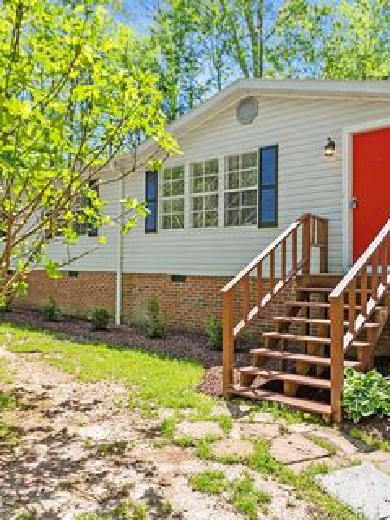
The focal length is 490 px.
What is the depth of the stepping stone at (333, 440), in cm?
380.7
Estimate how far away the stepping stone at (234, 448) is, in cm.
364.6
